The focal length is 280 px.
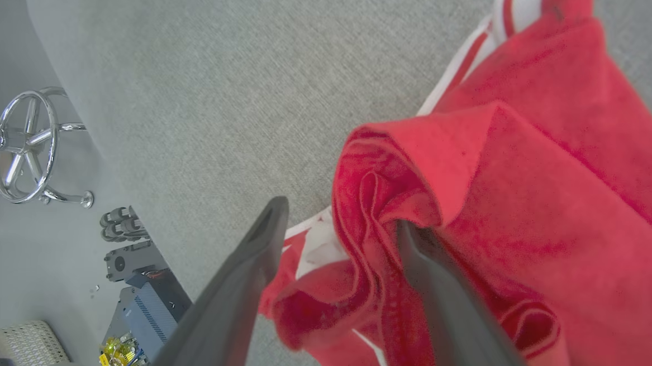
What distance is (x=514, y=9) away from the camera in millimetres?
103

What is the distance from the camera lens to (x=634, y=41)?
0.089 meters

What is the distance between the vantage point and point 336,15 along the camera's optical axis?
0.134 metres

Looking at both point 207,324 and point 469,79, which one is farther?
point 469,79

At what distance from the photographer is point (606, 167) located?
3.76 inches

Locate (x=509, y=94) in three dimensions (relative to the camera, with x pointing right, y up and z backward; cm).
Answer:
(7.3, 3.5, -10.6)

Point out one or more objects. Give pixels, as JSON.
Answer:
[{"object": "garment", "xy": [559, 202]}]

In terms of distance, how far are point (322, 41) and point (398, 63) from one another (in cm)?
4.0

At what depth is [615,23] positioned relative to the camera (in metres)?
0.091

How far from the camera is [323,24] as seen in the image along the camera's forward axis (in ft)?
0.447

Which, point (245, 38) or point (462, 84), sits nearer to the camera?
point (462, 84)

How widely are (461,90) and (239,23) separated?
124 mm

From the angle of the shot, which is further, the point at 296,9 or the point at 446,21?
the point at 296,9

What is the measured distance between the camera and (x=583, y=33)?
9.4 cm

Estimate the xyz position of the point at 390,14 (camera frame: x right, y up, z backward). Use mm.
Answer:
(30, 78, -125)

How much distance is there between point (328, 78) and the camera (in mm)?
137
